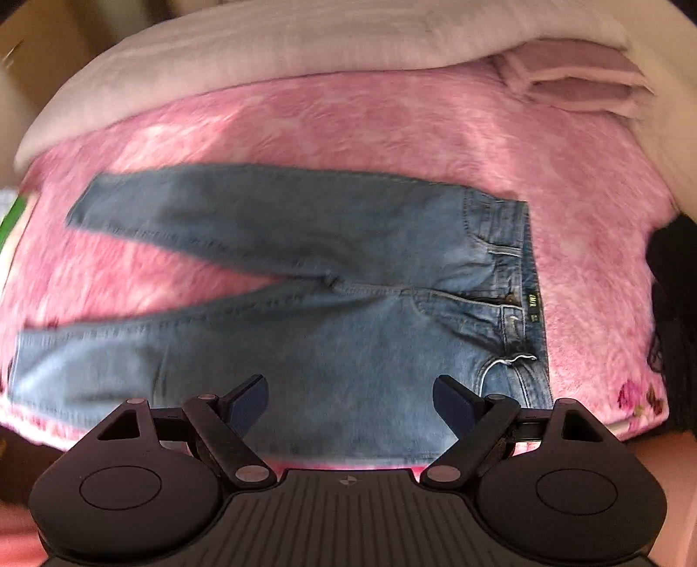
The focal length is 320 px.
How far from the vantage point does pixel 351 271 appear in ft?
1.38

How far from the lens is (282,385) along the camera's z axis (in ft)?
1.22

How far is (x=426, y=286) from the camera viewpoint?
412 mm

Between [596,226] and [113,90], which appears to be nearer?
[596,226]

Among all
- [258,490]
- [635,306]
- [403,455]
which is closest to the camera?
[258,490]

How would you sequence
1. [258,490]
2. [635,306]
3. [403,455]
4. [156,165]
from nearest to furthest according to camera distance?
[258,490] → [403,455] → [635,306] → [156,165]

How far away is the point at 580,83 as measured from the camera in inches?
21.23

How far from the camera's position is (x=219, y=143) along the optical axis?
57.3 centimetres

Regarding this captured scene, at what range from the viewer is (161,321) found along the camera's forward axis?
41.1 cm

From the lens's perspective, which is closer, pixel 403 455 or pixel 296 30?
pixel 403 455

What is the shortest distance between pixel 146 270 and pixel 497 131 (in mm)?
715

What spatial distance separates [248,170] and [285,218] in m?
0.14

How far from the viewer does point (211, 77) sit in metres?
0.60

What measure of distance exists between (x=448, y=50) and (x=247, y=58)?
47.5 cm

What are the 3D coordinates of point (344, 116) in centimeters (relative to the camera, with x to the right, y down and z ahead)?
(-1.7, -38.0, 58.6)

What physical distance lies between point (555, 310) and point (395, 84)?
58.8cm

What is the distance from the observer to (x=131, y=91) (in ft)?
1.92

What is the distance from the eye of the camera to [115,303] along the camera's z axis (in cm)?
43.7

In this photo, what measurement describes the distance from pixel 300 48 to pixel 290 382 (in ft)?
2.34

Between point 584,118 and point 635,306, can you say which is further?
point 584,118

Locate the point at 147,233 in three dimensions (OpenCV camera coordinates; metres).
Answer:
(-0.359, -0.126, 0.484)

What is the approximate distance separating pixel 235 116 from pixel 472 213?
0.54 meters

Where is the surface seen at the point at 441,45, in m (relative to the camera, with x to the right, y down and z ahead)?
(0.207, -0.608, 0.573)
